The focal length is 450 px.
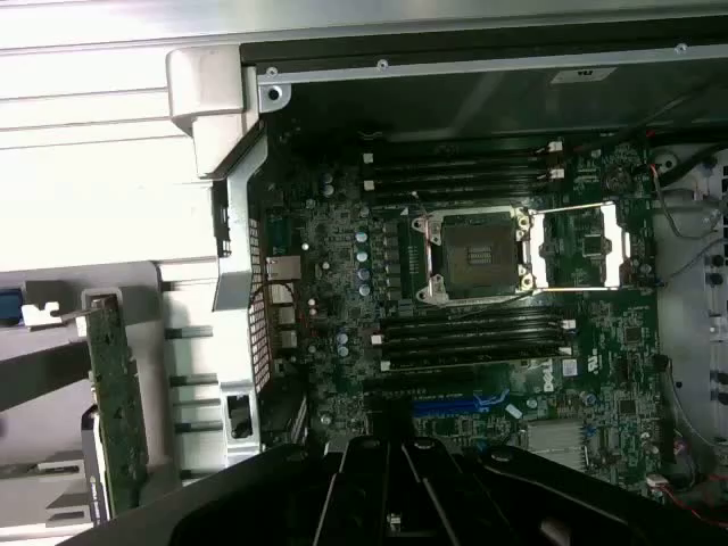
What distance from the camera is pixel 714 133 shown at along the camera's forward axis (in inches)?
14.33

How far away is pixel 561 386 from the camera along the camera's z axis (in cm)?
35.7

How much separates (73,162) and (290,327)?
227 mm

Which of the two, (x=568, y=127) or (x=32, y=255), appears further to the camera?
(x=32, y=255)

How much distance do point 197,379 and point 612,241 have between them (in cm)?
33.5

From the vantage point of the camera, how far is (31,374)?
0.295 m

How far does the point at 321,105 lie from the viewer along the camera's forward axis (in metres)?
0.240

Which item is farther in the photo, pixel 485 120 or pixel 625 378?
pixel 625 378

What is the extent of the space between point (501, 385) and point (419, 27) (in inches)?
11.55

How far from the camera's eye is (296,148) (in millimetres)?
341

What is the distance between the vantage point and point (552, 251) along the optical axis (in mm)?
353

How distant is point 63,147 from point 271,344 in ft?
0.788

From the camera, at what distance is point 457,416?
0.355 m

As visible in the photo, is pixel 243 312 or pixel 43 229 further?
pixel 43 229

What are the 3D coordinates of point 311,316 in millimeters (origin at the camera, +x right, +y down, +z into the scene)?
(-40, 30, 348)

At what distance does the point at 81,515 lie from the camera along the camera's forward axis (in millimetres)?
343

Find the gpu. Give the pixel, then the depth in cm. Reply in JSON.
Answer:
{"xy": [113, 398], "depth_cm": 30.4}

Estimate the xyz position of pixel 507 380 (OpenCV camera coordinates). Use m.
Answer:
(0.115, 0.081, 0.355)
